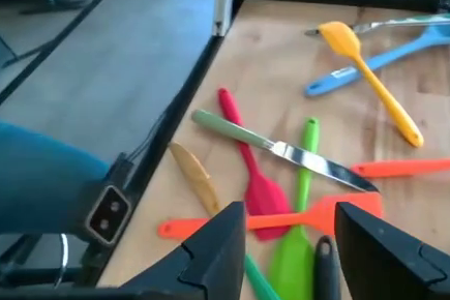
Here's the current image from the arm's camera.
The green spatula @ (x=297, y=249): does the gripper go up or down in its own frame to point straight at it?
down
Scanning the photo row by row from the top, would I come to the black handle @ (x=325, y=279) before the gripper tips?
no
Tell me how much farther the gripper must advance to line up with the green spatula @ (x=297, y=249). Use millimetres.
153 millimetres
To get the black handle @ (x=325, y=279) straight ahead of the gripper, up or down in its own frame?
down
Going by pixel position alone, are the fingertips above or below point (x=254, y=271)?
above
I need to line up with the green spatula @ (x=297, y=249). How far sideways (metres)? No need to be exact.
right 0.02 metres
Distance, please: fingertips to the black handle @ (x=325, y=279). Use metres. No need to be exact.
0.20 metres
